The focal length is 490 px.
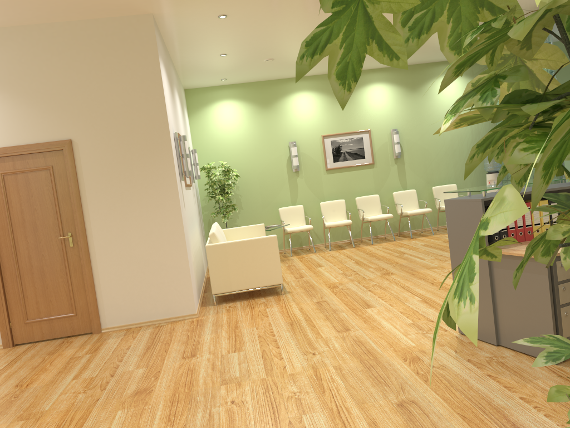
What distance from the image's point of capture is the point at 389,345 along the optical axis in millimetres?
3872

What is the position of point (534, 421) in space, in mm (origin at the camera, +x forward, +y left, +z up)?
(2527, -1275, -1061)

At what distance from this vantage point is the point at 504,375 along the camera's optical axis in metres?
3.10

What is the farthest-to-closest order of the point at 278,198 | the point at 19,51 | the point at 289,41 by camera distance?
the point at 278,198 > the point at 289,41 > the point at 19,51

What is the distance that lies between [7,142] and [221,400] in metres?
3.73

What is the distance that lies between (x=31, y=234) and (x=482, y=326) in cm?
453

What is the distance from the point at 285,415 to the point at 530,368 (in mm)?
1594

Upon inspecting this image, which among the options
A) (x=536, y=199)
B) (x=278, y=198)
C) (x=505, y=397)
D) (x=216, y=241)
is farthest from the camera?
(x=278, y=198)

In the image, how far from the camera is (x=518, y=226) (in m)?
3.63

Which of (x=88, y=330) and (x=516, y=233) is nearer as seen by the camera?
(x=516, y=233)

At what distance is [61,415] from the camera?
3372 mm

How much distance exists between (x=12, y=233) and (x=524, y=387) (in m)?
4.97

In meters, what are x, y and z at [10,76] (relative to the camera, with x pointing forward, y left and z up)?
(5.17, 2.87, 1.44)

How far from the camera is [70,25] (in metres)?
5.22

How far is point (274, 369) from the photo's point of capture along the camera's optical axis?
3700 millimetres

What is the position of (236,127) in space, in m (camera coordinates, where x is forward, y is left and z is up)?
(9.53, 0.94, 1.66)

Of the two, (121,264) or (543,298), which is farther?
(121,264)

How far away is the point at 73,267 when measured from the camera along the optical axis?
17.6 ft

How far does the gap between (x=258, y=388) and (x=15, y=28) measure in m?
4.45

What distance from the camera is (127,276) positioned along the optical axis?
213 inches

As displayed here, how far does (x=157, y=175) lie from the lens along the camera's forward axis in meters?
5.40

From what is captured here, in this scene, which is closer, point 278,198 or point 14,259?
point 14,259

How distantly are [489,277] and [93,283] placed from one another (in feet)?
13.1
